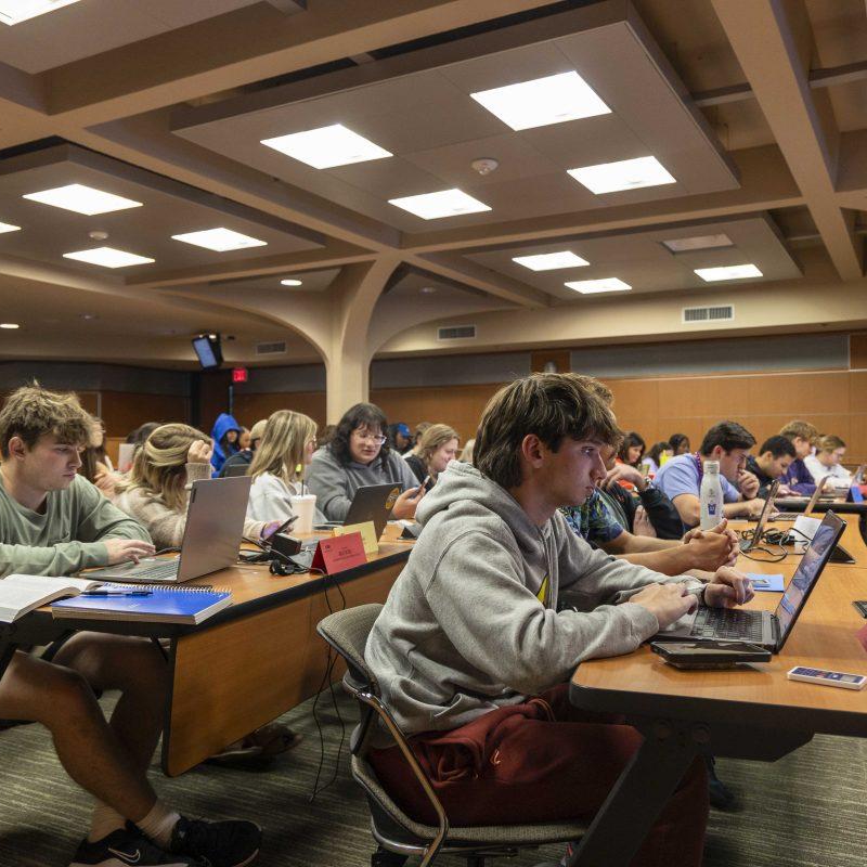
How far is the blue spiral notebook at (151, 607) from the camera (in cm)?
170.3
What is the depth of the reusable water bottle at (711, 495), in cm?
312.3
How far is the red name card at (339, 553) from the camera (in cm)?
232.6
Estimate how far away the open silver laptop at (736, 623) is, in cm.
148.7
